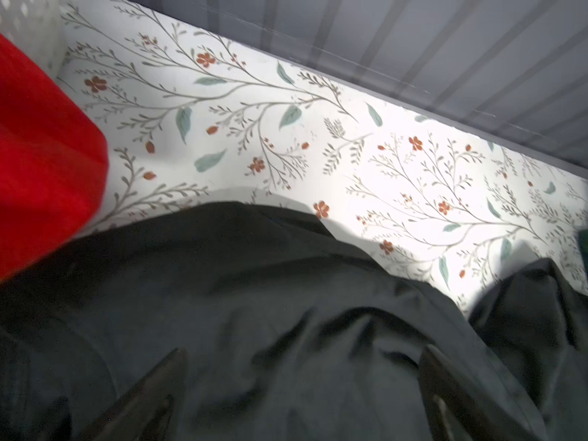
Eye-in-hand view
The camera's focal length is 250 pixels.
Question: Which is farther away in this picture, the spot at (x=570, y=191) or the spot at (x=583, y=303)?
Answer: The spot at (x=570, y=191).

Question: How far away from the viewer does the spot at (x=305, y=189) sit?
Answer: Approximately 9.2 inches.

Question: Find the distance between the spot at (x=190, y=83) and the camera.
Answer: Approximately 9.1 inches.

